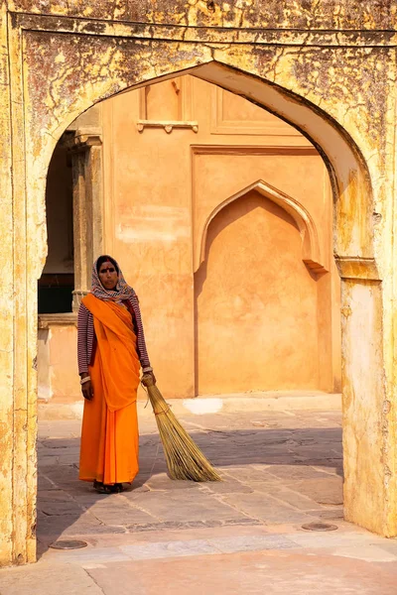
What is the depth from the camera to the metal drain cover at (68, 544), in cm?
664.1
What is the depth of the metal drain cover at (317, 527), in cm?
705.1
